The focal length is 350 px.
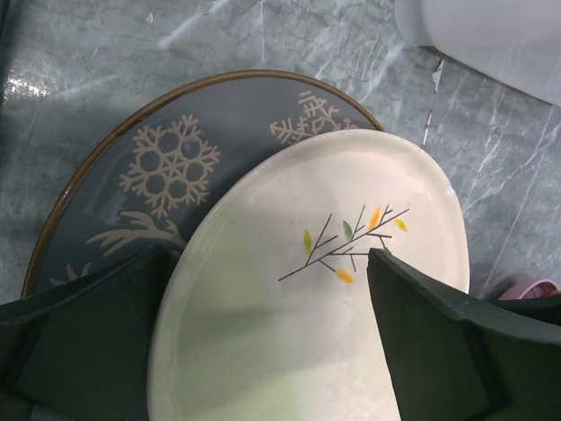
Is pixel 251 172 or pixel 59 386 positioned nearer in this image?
pixel 59 386

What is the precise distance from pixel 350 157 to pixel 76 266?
0.133m

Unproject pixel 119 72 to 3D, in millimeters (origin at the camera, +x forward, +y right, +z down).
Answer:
(140, -65, -55)

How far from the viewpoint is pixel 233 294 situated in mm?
163

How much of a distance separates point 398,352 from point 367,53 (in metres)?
0.174

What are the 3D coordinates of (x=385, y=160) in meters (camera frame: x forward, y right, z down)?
(0.194, 0.058, -0.028)

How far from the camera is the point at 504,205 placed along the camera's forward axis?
0.353 m

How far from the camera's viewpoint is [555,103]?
0.315 metres

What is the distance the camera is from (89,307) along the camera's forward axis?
0.090 meters

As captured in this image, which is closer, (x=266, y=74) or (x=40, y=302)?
(x=40, y=302)

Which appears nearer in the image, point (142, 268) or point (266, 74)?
point (142, 268)

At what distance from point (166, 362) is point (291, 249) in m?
0.076

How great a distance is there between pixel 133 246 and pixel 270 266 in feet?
0.206

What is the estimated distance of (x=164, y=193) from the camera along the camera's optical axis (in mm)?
147

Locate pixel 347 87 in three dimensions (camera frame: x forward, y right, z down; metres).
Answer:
(0.209, 0.040, -0.073)

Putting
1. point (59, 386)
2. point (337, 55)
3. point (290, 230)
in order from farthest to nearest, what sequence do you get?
1. point (337, 55)
2. point (290, 230)
3. point (59, 386)

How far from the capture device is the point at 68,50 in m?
0.129

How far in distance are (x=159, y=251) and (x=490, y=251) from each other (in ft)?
1.105

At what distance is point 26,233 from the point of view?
0.434 feet

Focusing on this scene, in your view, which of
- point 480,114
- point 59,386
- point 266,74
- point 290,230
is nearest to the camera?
point 59,386

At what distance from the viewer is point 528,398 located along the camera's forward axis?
5.6 centimetres

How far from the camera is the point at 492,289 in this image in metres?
0.373

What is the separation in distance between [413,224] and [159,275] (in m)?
0.148
